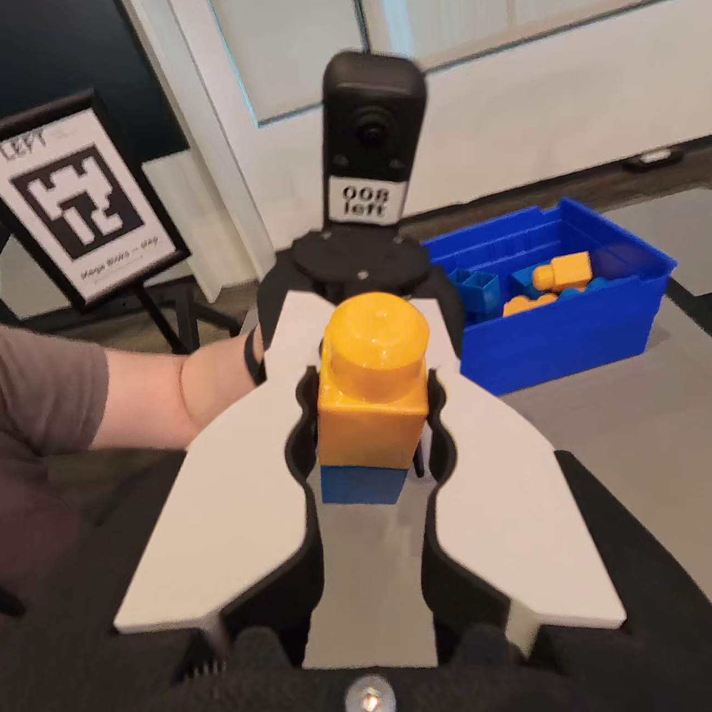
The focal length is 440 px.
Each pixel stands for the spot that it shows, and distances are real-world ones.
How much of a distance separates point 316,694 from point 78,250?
3.235ft

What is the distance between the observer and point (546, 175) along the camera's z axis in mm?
2792

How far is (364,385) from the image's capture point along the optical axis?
11.8 centimetres

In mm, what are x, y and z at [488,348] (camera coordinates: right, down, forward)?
(124, -4, 407)

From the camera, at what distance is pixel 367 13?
8.033 feet

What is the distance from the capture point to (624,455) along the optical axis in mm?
355

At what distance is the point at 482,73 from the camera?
2519mm

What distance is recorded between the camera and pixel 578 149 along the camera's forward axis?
2.707 meters

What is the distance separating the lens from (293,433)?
0.099 meters

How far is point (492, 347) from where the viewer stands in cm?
40.7

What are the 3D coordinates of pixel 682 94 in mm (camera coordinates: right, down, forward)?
(1841, -1443, 2542)

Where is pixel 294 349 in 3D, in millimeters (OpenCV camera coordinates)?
(-25, -1, 191)

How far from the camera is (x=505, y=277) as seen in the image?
589 millimetres
